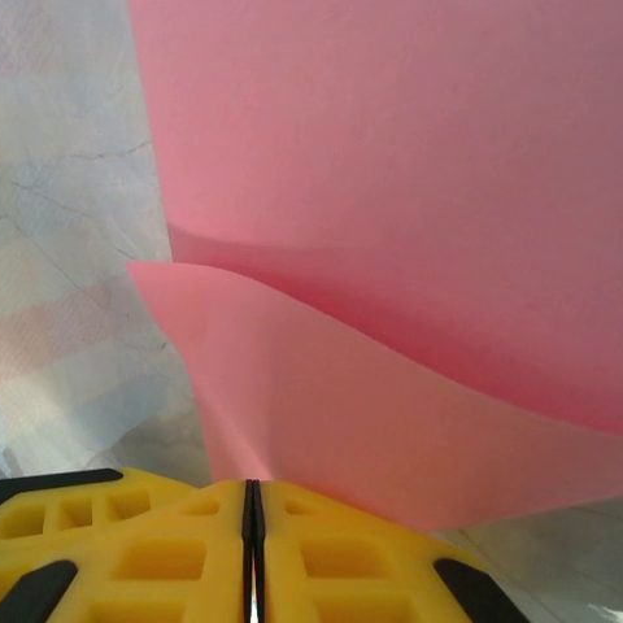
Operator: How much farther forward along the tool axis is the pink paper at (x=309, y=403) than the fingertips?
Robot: 6 mm
